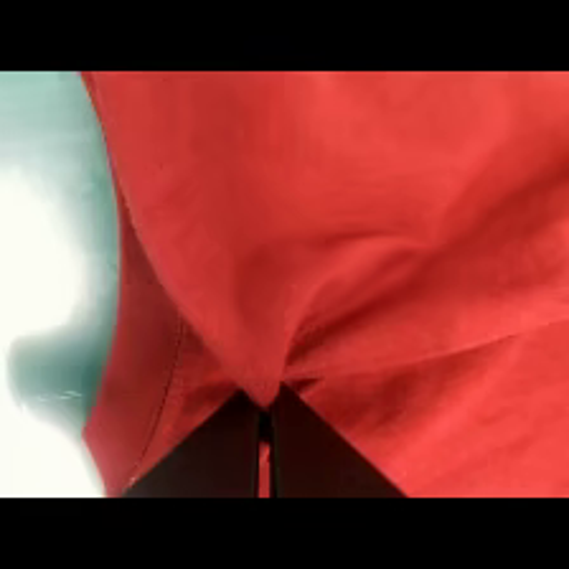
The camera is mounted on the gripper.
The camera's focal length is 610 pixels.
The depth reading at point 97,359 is 23.7 cm.
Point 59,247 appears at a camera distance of 23.0 cm.
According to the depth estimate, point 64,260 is 23.1 cm from the camera.
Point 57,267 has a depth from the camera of 23.0 cm.
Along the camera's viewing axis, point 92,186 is 23.0 cm out.
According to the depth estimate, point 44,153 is 22.5 cm from the camera.
